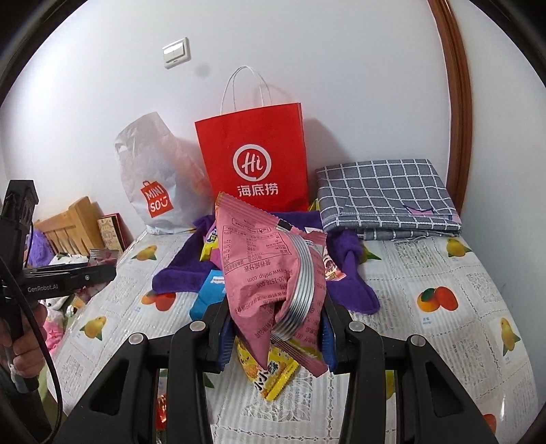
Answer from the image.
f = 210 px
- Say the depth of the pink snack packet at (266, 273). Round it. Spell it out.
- nine centimetres
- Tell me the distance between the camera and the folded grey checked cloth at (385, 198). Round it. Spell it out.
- forty-three centimetres
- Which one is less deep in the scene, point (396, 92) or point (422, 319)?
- point (422, 319)
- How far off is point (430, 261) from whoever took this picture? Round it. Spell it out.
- thirty-three centimetres
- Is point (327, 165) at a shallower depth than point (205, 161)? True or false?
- false
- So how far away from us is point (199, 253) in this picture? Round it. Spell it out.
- forty-three centimetres
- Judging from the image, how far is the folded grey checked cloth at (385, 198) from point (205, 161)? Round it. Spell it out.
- forty-two centimetres
